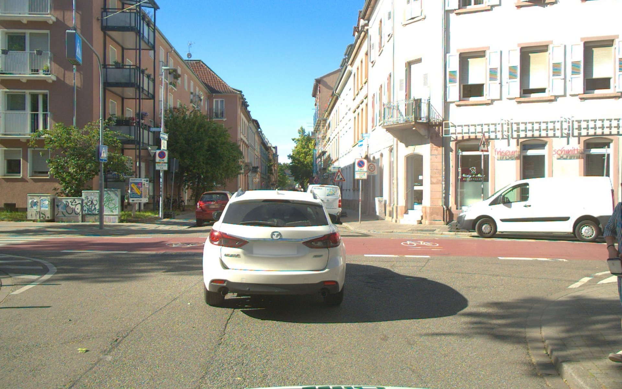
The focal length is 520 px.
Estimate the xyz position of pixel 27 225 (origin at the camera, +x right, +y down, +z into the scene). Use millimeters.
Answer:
(-11787, 1312, 21352)

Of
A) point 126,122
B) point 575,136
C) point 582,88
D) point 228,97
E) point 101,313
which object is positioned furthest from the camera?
point 228,97

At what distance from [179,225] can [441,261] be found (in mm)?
14925

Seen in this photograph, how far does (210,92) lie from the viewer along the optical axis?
2436 inches

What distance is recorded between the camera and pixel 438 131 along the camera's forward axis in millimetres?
22693

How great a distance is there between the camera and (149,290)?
7676mm

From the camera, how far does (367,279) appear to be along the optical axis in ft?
29.4

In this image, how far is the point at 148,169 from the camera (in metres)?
36.1

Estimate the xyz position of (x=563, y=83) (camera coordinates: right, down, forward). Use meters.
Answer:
(9.93, -4.13, 21.02)

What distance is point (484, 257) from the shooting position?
11.6m

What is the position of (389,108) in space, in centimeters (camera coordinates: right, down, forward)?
(376, -404, 2672)

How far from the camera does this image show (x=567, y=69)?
21019 mm

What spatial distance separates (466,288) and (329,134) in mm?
62577

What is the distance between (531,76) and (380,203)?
31.4 feet

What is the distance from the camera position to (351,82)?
43528 millimetres

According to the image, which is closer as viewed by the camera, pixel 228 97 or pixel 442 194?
pixel 442 194

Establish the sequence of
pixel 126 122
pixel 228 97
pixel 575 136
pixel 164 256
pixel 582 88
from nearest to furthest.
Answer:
pixel 164 256 → pixel 575 136 → pixel 582 88 → pixel 126 122 → pixel 228 97

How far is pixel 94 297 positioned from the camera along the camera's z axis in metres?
7.10

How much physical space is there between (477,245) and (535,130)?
9.61m

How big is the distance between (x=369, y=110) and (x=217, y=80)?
3508 cm

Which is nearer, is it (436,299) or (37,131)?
(436,299)

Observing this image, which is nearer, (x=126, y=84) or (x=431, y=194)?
(x=431, y=194)

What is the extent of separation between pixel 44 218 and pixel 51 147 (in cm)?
298
